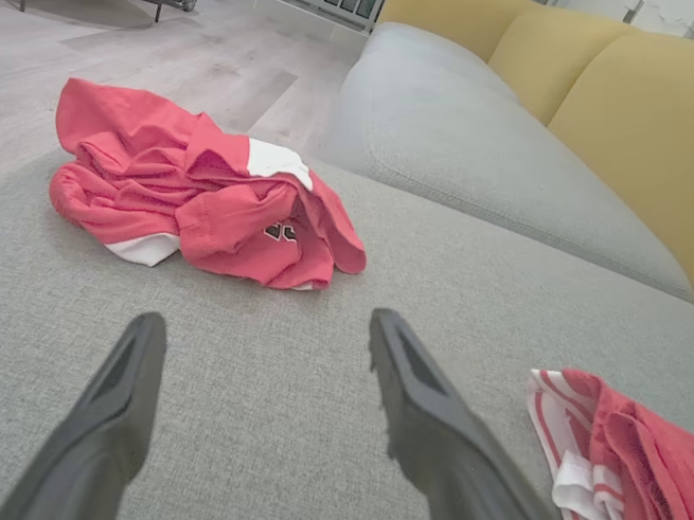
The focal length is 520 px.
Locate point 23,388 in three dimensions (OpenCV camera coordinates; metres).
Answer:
(-0.135, 0.054, 0.196)

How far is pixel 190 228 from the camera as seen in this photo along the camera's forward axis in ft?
0.91

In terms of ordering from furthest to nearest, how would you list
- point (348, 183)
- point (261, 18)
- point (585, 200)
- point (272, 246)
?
point (261, 18) → point (585, 200) → point (348, 183) → point (272, 246)

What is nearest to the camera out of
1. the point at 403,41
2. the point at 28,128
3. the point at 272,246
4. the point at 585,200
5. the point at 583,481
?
the point at 583,481

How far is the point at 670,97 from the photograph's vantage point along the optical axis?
47.72 inches

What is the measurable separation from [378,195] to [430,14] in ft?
8.83

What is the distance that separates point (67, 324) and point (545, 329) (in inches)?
12.43

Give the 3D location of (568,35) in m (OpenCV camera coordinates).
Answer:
(0.764, -0.785, 1.958)

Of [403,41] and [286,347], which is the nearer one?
[286,347]

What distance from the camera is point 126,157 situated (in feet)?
1.07

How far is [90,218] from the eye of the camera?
10.46 inches

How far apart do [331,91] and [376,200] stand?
2178 mm

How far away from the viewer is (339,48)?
12.119 feet

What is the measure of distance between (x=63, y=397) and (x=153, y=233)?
10.3 centimetres

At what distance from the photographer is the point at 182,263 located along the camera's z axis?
0.959ft

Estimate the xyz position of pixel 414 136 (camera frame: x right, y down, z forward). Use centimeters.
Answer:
(10.2, -19.2, 83.9)

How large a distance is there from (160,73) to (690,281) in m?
1.64

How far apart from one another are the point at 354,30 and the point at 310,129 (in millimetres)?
2307

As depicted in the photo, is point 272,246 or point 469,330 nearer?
point 272,246

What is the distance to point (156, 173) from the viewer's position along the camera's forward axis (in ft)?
0.96

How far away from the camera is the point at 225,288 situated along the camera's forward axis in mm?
287

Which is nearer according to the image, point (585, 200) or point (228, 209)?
point (228, 209)

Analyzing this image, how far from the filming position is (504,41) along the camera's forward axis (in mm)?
2748
